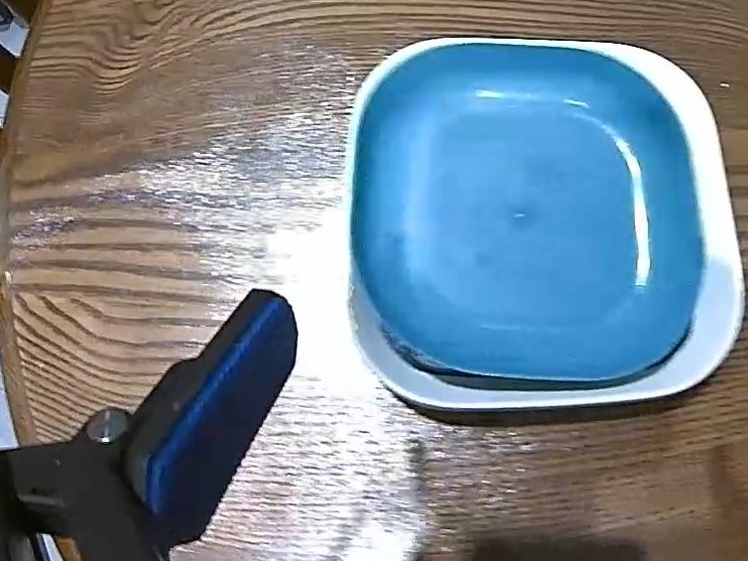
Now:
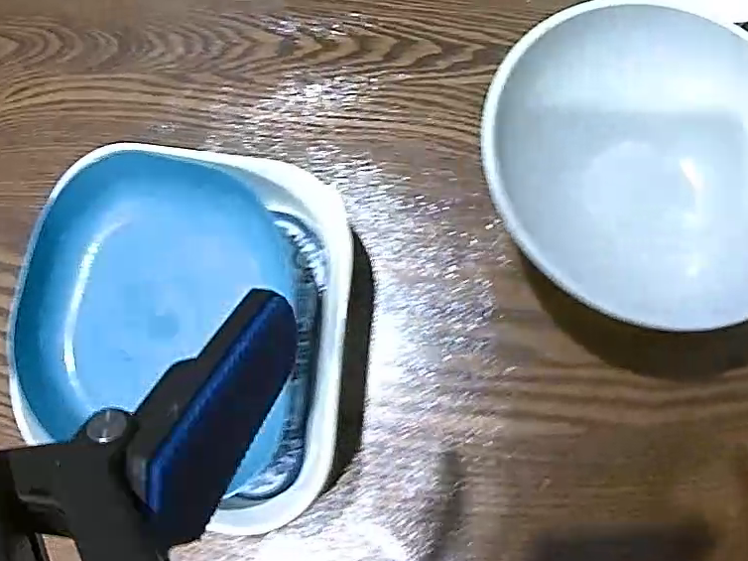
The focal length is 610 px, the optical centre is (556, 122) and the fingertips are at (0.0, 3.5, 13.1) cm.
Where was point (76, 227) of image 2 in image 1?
[394, 128]
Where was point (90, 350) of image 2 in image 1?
[430, 251]
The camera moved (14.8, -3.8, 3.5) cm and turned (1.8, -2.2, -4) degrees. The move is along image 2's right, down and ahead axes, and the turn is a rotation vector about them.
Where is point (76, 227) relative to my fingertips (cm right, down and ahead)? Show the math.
Match in image 1: (394, 128)
Lens distortion: too large to triangulate
Depth by eye ≈ 19.6 cm
Right of the camera ≈ -20.3 cm
Down from the camera ≈ 4.4 cm
Offset = (right, down, depth) - fingertips = (-20.3, 4.4, 19.6) - (0.0, 3.5, 13.1) = (-20.3, 0.9, 6.5) cm
Between the fingers? no
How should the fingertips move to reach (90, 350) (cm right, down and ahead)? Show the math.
Match in image 1: (430, 251)
Lens distortion: too large to triangulate
Depth by eye ≈ 17.9 cm
Right of the camera ≈ -18.7 cm
Down from the camera ≈ 9.2 cm
Offset = (right, down, depth) - fingertips = (-18.7, 9.2, 17.9) - (0.0, 3.5, 13.1) = (-18.7, 5.7, 4.8) cm
Between the fingers? no
